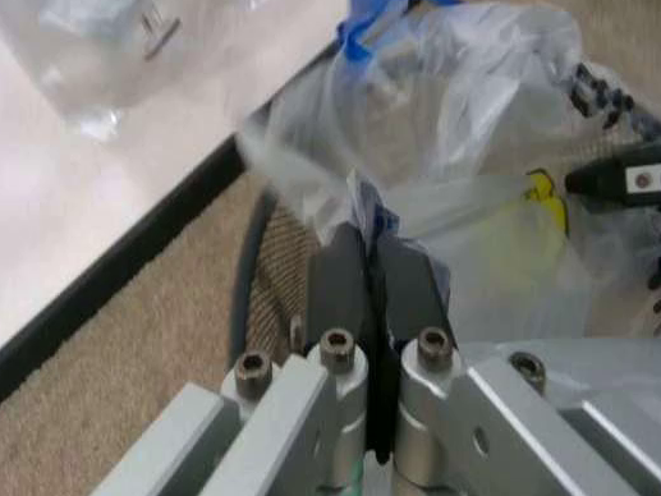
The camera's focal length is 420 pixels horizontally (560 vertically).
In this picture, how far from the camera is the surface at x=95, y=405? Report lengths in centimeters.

Looking through the camera, the surface at x=95, y=405 is about 45.8 centimetres away.

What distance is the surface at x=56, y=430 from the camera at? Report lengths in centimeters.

Looking through the camera, the surface at x=56, y=430 is about 45.2 centimetres away.

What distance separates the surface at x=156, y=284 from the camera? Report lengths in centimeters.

Relative to the camera, the surface at x=156, y=284 sits at a depth of 51.2 centimetres.

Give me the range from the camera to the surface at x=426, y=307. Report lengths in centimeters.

In camera coordinates, the surface at x=426, y=307 has a depth of 10.3 centimetres.

